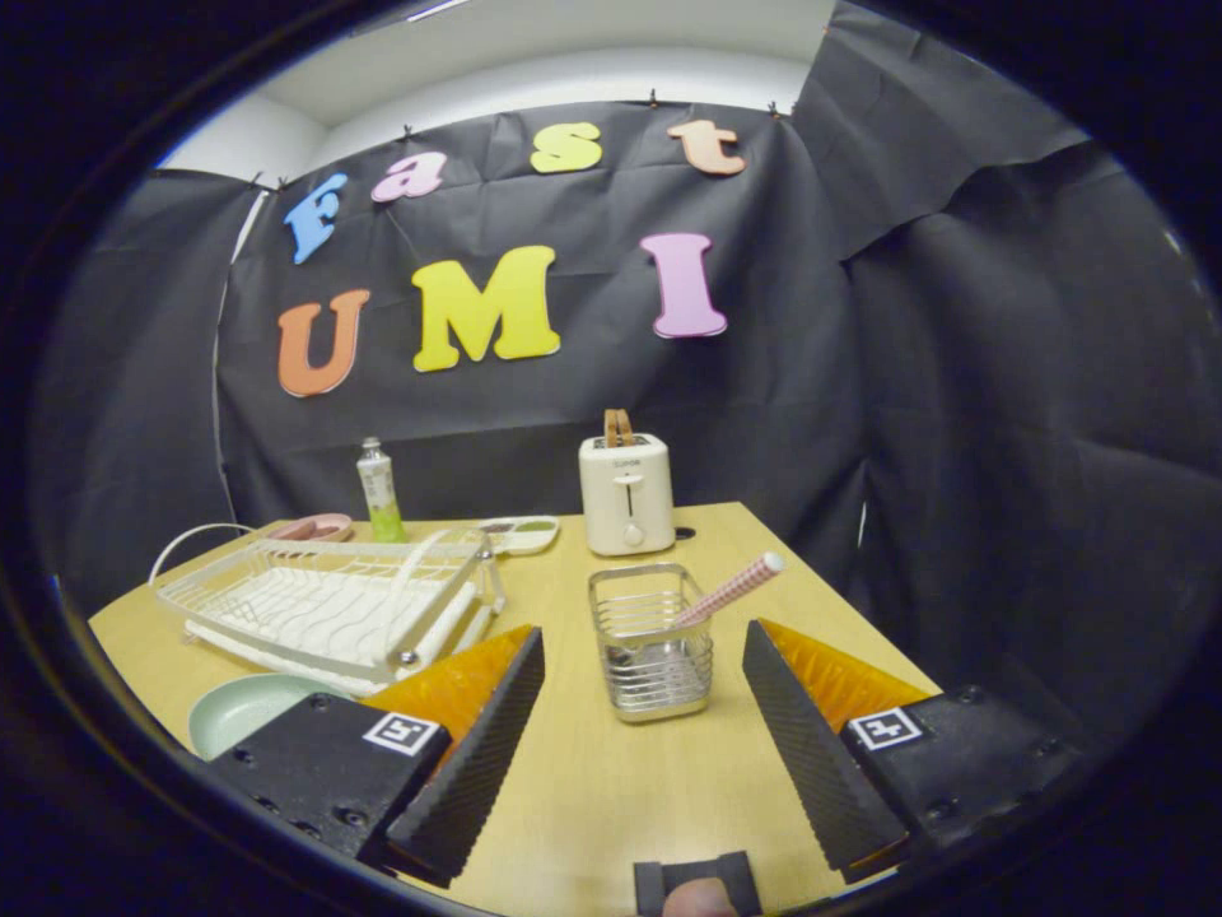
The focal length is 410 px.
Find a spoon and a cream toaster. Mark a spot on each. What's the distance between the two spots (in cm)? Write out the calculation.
Spoon: pixel (730, 591), depth ≈ 20.1 cm
Cream toaster: pixel (626, 494), depth ≈ 50.6 cm
Difference in the image plane ≈ 7.7 cm
Depth difference = 50.6 - 20.1 = 30.5 cm
Straight-line distance = √(difference in the image plane² + depth difference²) = √(7.7² + 30.5²) = 31.5 cm
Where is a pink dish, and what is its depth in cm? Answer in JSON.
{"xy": [315, 526], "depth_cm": 64.6}
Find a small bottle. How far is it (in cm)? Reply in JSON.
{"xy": [378, 490], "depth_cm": 56.4}
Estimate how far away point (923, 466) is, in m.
0.63
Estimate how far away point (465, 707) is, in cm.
8.1
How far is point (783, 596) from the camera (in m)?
0.38
